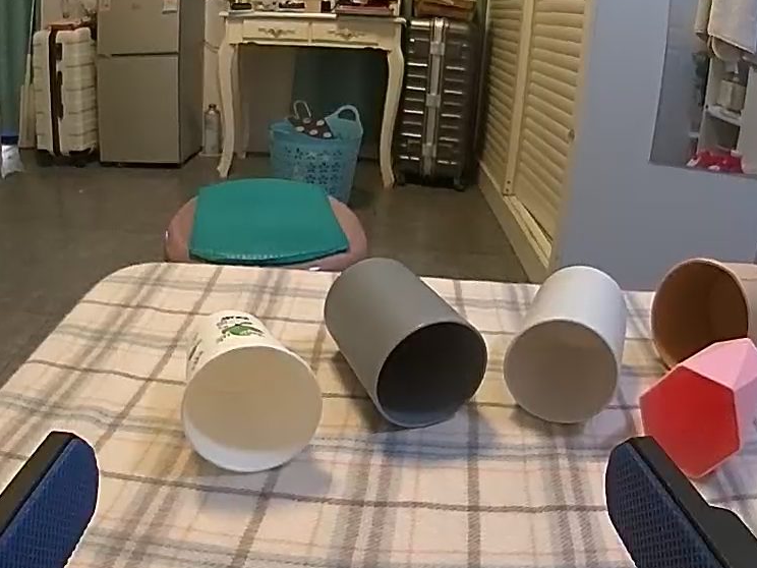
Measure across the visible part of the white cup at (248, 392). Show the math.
Real size ≈ 7.0 cm
Endpoints: (186, 385), (322, 402)
Apparent size = sqrt((322 - 186)^2 + (402 - 385)^2) = 137 px
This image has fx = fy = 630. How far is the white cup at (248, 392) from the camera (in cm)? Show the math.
Depth = focal length * real size / apparent size = 630 * 7.0 / 137 = 32.2 cm
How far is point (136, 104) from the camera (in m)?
2.63
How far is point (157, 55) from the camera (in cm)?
254.2
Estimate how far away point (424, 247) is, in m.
2.03
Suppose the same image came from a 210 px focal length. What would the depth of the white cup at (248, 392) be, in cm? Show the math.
Depth = focal length * real size / apparent size = 210 * 7.0 / 137 = 10.7 cm
